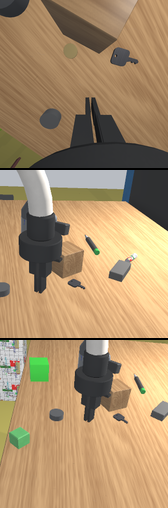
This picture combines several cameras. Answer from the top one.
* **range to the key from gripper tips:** 8.9 centimeters
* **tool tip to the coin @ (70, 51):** 8.9 centimeters
